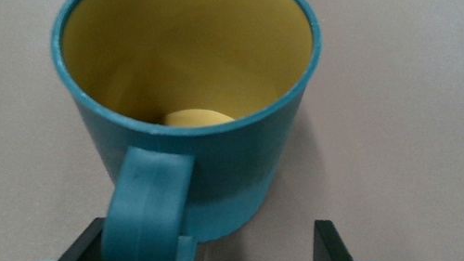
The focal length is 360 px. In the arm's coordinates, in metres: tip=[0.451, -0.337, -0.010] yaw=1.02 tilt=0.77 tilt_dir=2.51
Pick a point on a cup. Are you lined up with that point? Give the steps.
Cup: pixel (186, 54)
Spot straight below the gripper: (215, 227)
Gap right in the picture ≈ -0.016 m
Gap up in the picture ≈ 0.066 m
Picture right, in the arm's axes = (cos(yaw), sin(yaw)) = (cos(1.02), sin(1.02)) = (0.523, 0.852)
Picture up, in the arm's axes = (-sin(yaw), cos(yaw)) = (-0.852, 0.523)
Move = gap right × picture right + gap up × picture up = -0.016 × (0.523, 0.852) + 0.066 × (-0.852, 0.523) = (-0.065, 0.021) m
New position = tip + move = (0.451, -0.337) + (-0.065, 0.021) = (0.386, -0.316) m
Distance to move = √((-0.065)² + 0.021²) = 0.068 m
Lined up (within 0.02 m)? 0.068 ≥ 0.02, so no
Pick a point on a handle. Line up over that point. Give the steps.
Handle: pixel (143, 242)
Spot straight below the gripper: (215, 227)
Gap right in the picture ≈ -0.017 m
Gap up in the picture ≈ -0.029 m
Picture right, in the arm's axes = (cos(yaw), sin(yaw)) = (cos(1.02), sin(1.02)) = (0.523, 0.852)
Picture up, in the arm's axes = (-sin(yaw), cos(yaw)) = (-0.852, 0.523)
Move = gap right × picture right + gap up × picture up = -0.017 × (0.523, 0.852) + (-0.029) × (-0.852, 0.523) = (0.016, -0.030) m
New position = tip + move = (0.451, -0.337) + (0.016, -0.030) = (0.467, -0.367) m
Distance to move = √(0.016² + (-0.030)²) = 0.034 m
Lined up before moving (within 0.02 m)? 0.034 ≥ 0.02, so no
